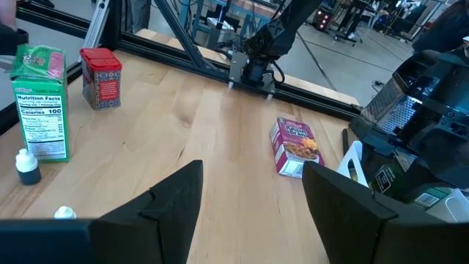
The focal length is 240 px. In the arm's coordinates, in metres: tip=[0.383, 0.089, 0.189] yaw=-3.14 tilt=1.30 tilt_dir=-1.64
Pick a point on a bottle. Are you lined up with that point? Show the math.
Bottle: at (26, 161)
Going straight down, the gripper lands: below the picture
Offset right in the picture ~ -0.200 m
Offset up in the picture ~ 0.107 m
Picture right, in the arm's axes = (cos(yaw), sin(yaw)) = (cos(-3.14), sin(-3.14)) = (-1.000, -0.002)
Picture up, in the arm's axes = (-sin(yaw), cos(yaw)) = (0.002, -1.000)
Move = offset right * picture right + offset up * picture up = -0.200 * (-1.000, -0.002) + 0.107 * (0.002, -1.000) = (0.200, -0.107) m
Goal = tip + move = (0.383, 0.089) + (0.200, -0.107) = (0.583, -0.018) m
Length of the move = sqrt(0.200**2 + (-0.107)**2) = 0.227 m
Lined up (within 0.02 m)? 0.227 >= 0.02, so no
